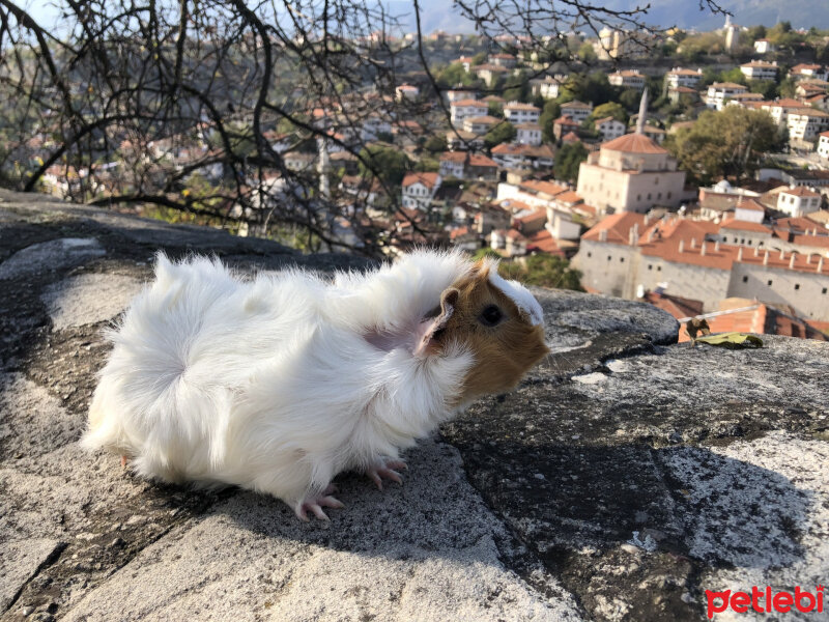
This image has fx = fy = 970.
How long do you think the guinea pig at [306, 370] is?
Answer:
23.0 cm
In this picture, how far from the camera is the guinea pig at [306, 370]?
Answer:
48.1 cm
